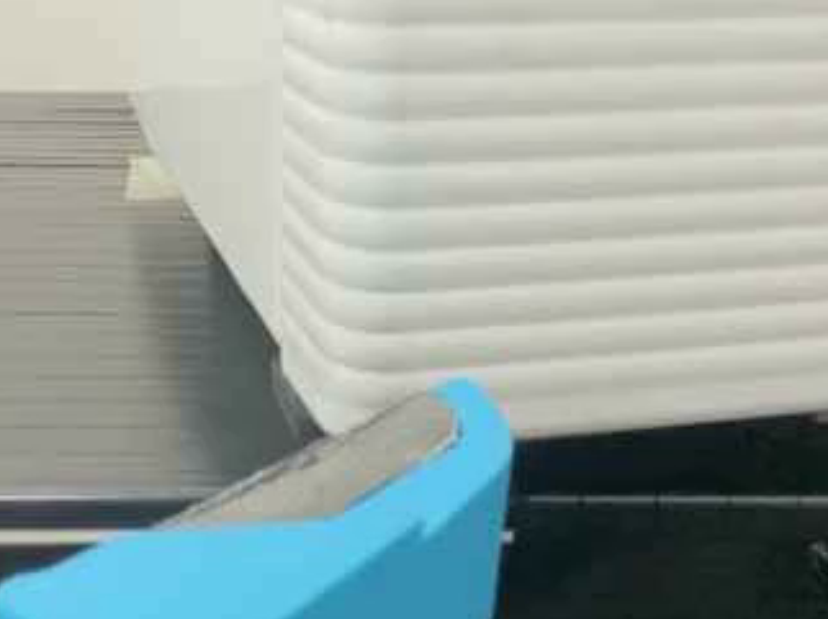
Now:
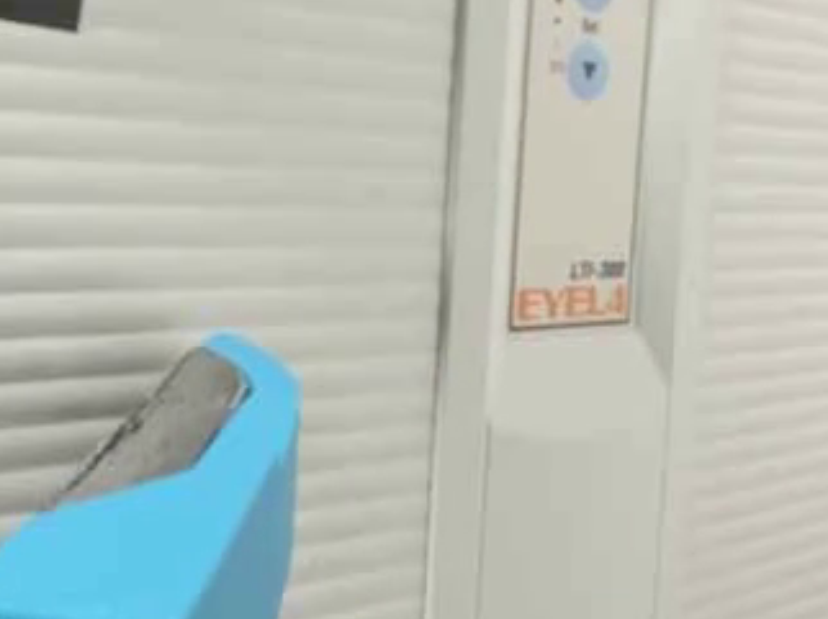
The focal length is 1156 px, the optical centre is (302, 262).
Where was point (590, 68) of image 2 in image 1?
out of view
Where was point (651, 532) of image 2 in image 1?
out of view
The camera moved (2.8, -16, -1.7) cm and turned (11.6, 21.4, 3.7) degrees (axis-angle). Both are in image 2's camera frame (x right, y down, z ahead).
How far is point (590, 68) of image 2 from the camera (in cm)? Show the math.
Match in image 1: out of view, so can't triangulate
Estimated depth ≈ 15.7 cm
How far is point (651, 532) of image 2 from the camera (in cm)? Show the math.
Match in image 1: out of view, so can't triangulate
Estimated depth ≈ 16.7 cm
